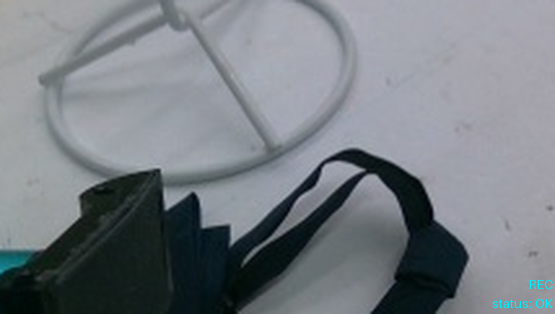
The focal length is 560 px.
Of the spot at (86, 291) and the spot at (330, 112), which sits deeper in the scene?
the spot at (330, 112)
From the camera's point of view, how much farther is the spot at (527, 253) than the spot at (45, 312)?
11.2 cm
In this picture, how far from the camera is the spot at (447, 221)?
18.9 cm
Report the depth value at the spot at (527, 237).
18.0 cm
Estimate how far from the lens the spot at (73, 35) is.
29.2 cm
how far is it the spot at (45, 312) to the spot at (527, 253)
15.5 cm
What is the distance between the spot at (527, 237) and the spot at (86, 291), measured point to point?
15.2 cm
